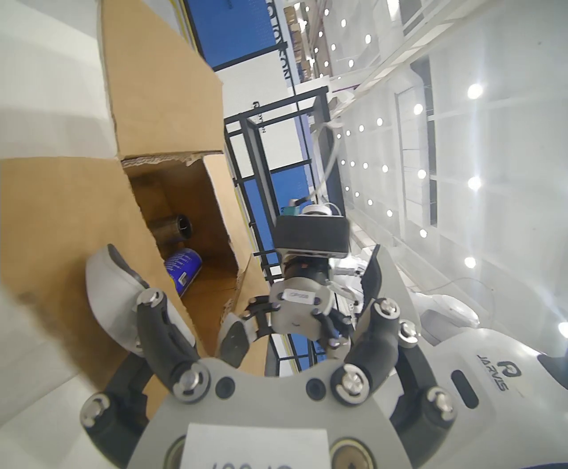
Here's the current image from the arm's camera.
Question: Of the spot at pixel (112,265) and the spot at pixel (497,240), which one is farther from the camera? Use a full sentence.
Answer: Comparing the spot at pixel (497,240) with the spot at pixel (112,265), the object at greater depth is the spot at pixel (497,240).

Question: Can you tell how far the spot at pixel (436,173) is from the camera? Use a full sentence.
Answer: The range from the camera to the spot at pixel (436,173) is 14.2 feet.

Question: For the log: distance between the spot at pixel (384,139) and the spot at pixel (164,344)? Use a full sentence.
Answer: Going straight from the spot at pixel (384,139) to the spot at pixel (164,344) covers 20.5 feet.

Question: Is the spot at pixel (164,344) nearer than 0.5 feet to the camera or not?
Answer: yes

Question: Guess how far the spot at pixel (408,21) is from the lens. Use a full sentence.
Answer: The depth of the spot at pixel (408,21) is 10.9 feet.

Question: How far does the camera sit from the spot at pixel (384,139)? Use a full sentence.
Answer: The image puts the spot at pixel (384,139) at a depth of 16.7 feet.

